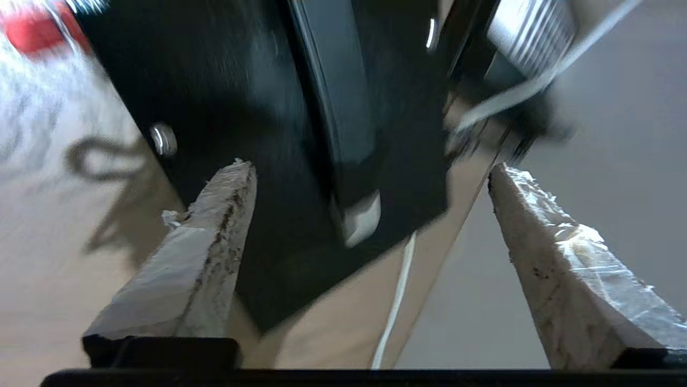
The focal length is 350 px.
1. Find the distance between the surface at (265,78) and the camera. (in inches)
about 5.7 inches
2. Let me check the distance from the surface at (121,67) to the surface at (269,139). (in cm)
about 6.0 centimeters
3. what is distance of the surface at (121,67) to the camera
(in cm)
about 12.3 centimeters
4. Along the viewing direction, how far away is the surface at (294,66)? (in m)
about 0.147 meters
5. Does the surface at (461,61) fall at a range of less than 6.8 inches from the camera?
no
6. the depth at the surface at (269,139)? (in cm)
about 15.3 centimeters
